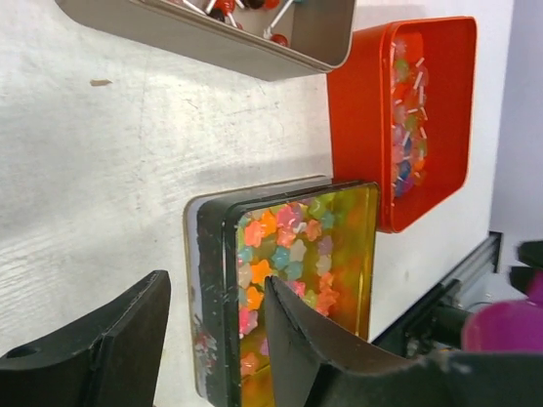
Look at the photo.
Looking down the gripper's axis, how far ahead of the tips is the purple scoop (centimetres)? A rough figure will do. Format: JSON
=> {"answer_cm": 3}
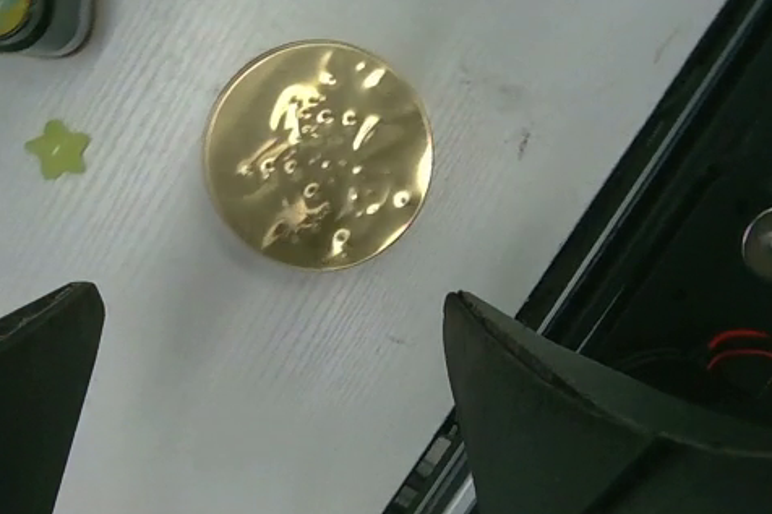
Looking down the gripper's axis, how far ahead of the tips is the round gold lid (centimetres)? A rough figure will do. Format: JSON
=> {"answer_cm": 9}
